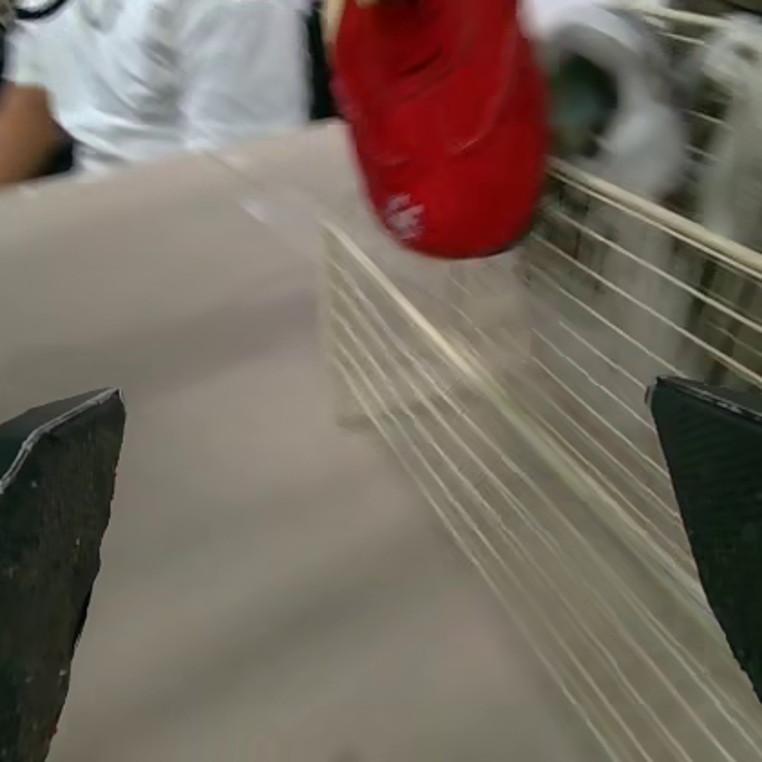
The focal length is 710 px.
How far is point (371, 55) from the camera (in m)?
0.235
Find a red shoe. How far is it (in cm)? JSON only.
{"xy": [438, 75], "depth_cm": 22.3}
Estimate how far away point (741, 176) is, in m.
0.224
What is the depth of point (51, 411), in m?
0.084
